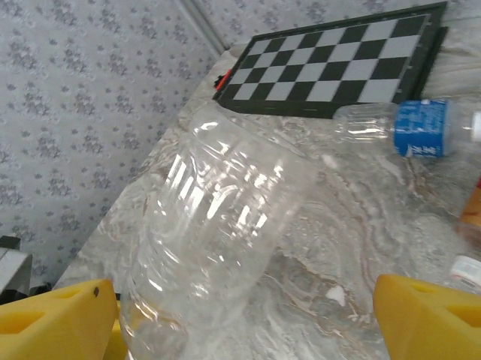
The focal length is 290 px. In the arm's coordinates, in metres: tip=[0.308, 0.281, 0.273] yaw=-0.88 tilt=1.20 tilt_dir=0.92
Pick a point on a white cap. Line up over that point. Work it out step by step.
White cap: at (467, 270)
Going straight down, the gripper lands: below the image
Gap right in the image ≈ 0.091 m
Gap up in the image ≈ 0.073 m
Image right, in the arm's axes = (cos(yaw), sin(yaw)) = (cos(-0.88), sin(-0.88)) = (0.637, -0.771)
Image up, in the arm's axes = (-sin(yaw), cos(yaw)) = (0.771, 0.637)
Move = gap right × image right + gap up × image up = 0.091 × (0.637, -0.771) + 0.073 × (0.771, 0.637) = (0.114, -0.024) m
Goal = tip + move = (0.308, 0.281) + (0.114, -0.024) = (0.422, 0.257) m
Distance to move = √(0.114² + (-0.024)²) = 0.116 m
Lined up before moving (within 0.02 m)? 0.116 ≥ 0.02, so no
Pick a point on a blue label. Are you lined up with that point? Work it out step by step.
Blue label: at (406, 128)
Going straight down, the gripper lands: below the image
Gap right in the image ≈ 0.095 m
Gap up in the image ≈ 0.206 m
Image right, in the arm's axes = (cos(yaw), sin(yaw)) = (cos(-0.88), sin(-0.88)) = (0.637, -0.771)
Image up, in the arm's axes = (-sin(yaw), cos(yaw)) = (0.771, 0.637)
Move = gap right × image right + gap up × image up = 0.095 × (0.637, -0.771) + 0.206 × (0.771, 0.637) = (0.219, 0.058) m
Goal = tip + move = (0.308, 0.281) + (0.219, 0.058) = (0.527, 0.339) m
Distance to move = √(0.219² + 0.058²) = 0.227 m
Lined up (within 0.02 m)? 0.227 ≥ 0.02, so no
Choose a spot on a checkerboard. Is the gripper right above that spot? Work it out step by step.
Checkerboard: at (338, 59)
Going straight down, the gripper lands: below the image
Gap right in the image ≈ 0.064 m
Gap up in the image ≈ 0.396 m
Image right, in the arm's axes = (cos(yaw), sin(yaw)) = (cos(-0.88), sin(-0.88)) = (0.637, -0.771)
Image up, in the arm's axes = (-sin(yaw), cos(yaw)) = (0.771, 0.637)
Move = gap right × image right + gap up × image up = 0.064 × (0.637, -0.771) + 0.396 × (0.771, 0.637) = (0.346, 0.203) m
Goal = tip + move = (0.308, 0.281) + (0.346, 0.203) = (0.654, 0.484) m
Distance to move = √(0.346² + 0.203²) = 0.401 m
Lined up (within 0.02 m)? 0.401 ≥ 0.02, so no
